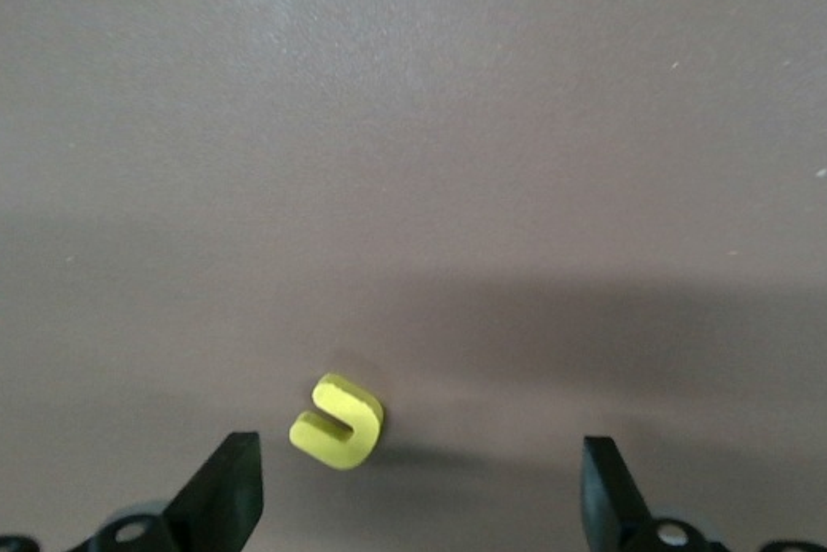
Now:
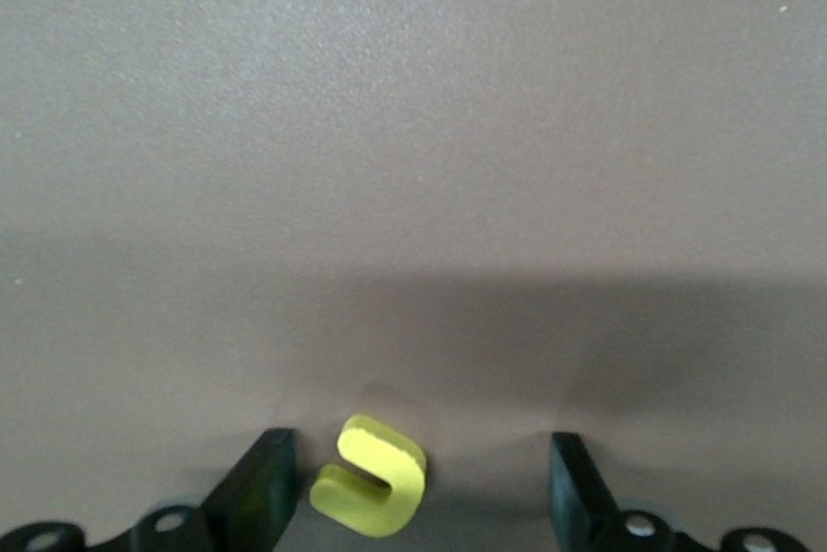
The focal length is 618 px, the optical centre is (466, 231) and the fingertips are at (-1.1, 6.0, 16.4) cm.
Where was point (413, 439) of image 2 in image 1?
[373, 395]
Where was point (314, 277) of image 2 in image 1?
[297, 262]
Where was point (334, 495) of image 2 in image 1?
[309, 435]
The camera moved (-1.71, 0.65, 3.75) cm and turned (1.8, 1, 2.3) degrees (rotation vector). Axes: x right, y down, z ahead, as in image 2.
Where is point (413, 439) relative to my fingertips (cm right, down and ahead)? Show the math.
Same point in image 1: (373, 395)
Lens distortion: small
Without the rotation = (373, 395) rotated by (-1.8, -1, -2.3) degrees = (368, 420)
Shift in x = 368 - 413 = -45 px
Pixels from centre = 368 - 466 = -98 px
Depth = (focal length × move right - pixels from centre × move ahead) / shift = (618 × (-1.71) - (-98) × 3.75) / (-45) = (-1056.78 - (-367.5)) / (-45) = -689.28 / (-45) = 15.3 cm
Right of the camera = (x - centre x) × depth / focal length = (413 - 466) × 15.3 / 618 = -1.3 cm
Down from the camera = (y - centre y) × depth / focal length = (439 - 231) × 15.3 / 618 = 5.1 cm
From the fingertips = (right, down, depth) - fingertips = (-1.3, 5.1, 15.3) - (-1.1, 6.0, 16.4) = (-0.2, -0.9, -1.1) cm
Is that point where the fingertips would close? yes
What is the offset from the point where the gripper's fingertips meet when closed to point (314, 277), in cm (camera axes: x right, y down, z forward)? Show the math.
Same point in image 1: (297, 262)
Lens distortion: small
Without the rotation = (297, 262) rotated by (-1.8, -1, -2.3) degrees = (287, 289)
Shift in x = 287 - 314 = -27 px
Pixels from centre = 287 - 466 = -179 px
Depth = (focal length × move right - pixels from centre × move ahead) / shift = (618 × (-1.71) - (-179) × 3.75) / (-27) = (-1056.78 - (-671.25)) / (-27) = -385.53 / (-27) = 14.3 cm
Right of the camera = (x - centre x) × depth / focal length = (314 - 466) × 14.3 / 618 = -3.5 cm
Down from the camera = (y - centre y) × depth / focal length = (277 - 231) × 14.3 / 618 = 1.1 cm
From the fingertips = (right, down, depth) - fingertips = (-3.5, 1.1, 14.3) - (-1.1, 6.0, 16.4) = (-2.4, -4.9, -2.1) cm
Is that point where the fingertips would close? no
